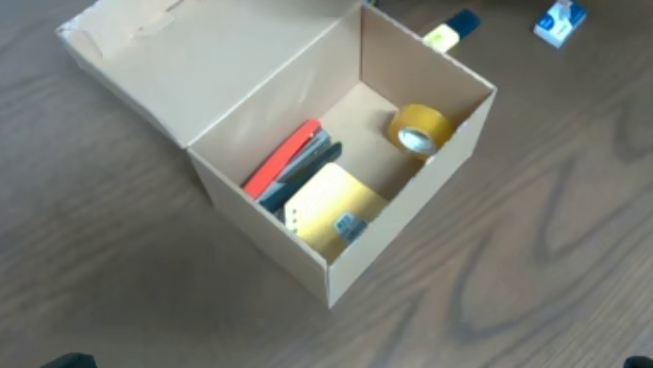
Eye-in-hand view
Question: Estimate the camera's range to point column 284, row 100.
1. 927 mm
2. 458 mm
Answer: 2

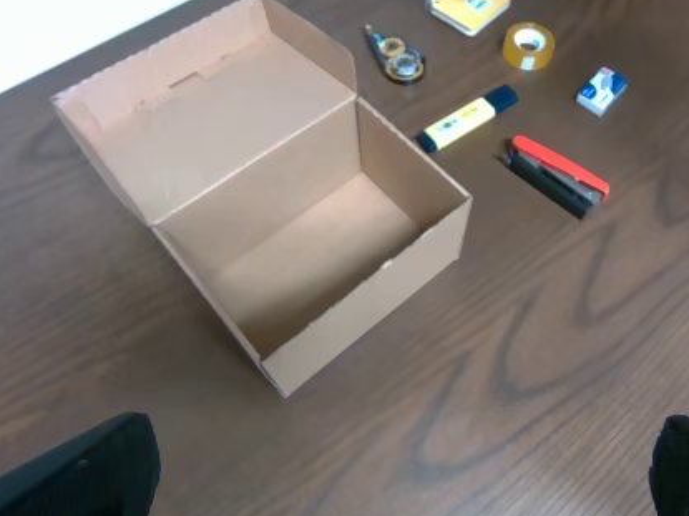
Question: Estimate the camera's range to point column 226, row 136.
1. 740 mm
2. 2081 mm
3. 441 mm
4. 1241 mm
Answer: 3

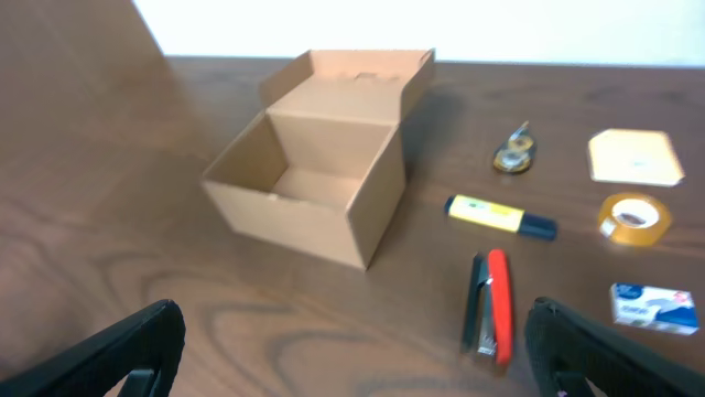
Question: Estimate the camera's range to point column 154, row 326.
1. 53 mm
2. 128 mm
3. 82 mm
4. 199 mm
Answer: 3

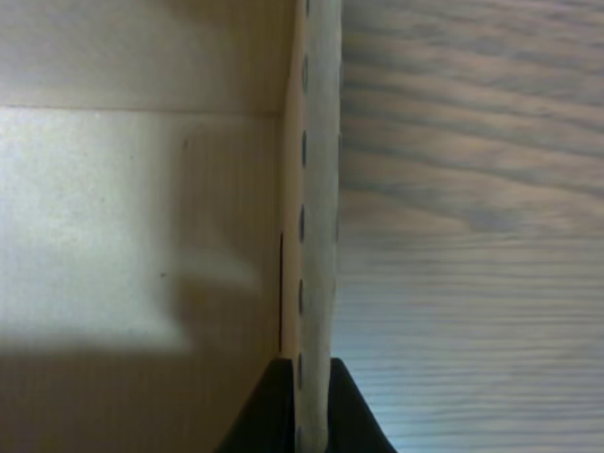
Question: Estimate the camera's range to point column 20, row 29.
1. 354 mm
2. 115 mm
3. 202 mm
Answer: 2

